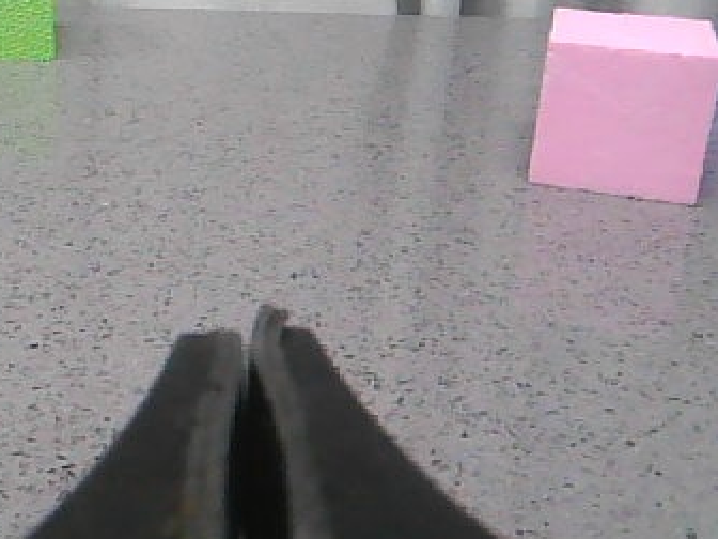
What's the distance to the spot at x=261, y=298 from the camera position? 333 mm from the camera.
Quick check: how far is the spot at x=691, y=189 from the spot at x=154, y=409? roughly 356 mm
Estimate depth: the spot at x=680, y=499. Estimated at 264 mm.
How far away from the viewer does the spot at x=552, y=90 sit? I'd estimate 415 mm.
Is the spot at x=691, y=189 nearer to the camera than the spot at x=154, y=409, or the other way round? The spot at x=154, y=409, by the look of it.
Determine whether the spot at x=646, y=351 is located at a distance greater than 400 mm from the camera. Nope.
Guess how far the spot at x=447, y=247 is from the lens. 376 mm or so.
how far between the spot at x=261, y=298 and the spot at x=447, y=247 They're about 77 mm apart.
